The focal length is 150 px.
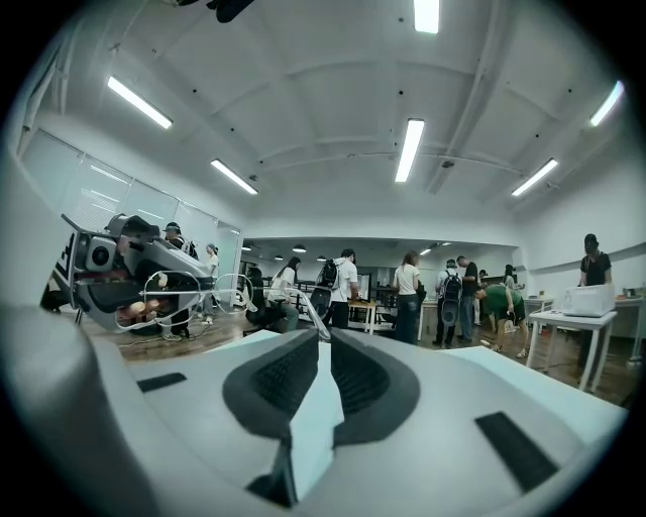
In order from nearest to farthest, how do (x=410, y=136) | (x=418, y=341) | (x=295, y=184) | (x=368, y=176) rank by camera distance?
(x=410, y=136), (x=418, y=341), (x=368, y=176), (x=295, y=184)

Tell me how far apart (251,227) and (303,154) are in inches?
105.98

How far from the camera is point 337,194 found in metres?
3.819

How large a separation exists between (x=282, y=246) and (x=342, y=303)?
405.9cm

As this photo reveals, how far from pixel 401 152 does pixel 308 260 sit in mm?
4685

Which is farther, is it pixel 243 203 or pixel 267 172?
pixel 243 203

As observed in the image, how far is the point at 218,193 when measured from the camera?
367.3cm

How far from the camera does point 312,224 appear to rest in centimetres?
392.4

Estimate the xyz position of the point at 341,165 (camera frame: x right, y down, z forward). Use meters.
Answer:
(0.486, -2.152, 3.248)

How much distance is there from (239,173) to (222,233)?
1.777 m

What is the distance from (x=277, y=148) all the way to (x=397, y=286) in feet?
12.215

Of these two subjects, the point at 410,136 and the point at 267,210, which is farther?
the point at 267,210

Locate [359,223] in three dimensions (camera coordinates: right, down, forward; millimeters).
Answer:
(929, -795, 3538)

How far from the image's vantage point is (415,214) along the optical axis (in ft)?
10.345

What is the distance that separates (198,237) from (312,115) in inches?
146.65

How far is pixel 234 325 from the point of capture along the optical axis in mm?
2713

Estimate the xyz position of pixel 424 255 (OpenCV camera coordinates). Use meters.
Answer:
(3.958, -0.037, 5.194)

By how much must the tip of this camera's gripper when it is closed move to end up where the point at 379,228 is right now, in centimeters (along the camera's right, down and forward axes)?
(135.2, -70.7, 327.3)

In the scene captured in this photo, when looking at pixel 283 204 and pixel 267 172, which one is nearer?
pixel 267 172

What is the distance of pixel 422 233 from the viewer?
305.9 cm

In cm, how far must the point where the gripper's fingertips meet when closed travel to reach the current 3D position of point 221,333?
300.3

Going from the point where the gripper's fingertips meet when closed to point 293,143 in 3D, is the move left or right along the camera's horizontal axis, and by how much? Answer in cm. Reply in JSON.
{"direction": "left", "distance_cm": 59.1}

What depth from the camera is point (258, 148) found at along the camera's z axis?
9.629 ft

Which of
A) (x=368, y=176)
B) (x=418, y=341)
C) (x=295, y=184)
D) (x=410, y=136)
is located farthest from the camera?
(x=295, y=184)

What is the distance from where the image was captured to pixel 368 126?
2228mm

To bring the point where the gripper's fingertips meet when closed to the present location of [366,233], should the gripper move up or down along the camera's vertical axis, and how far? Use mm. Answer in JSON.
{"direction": "up", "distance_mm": 593}

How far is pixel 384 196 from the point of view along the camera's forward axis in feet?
11.249
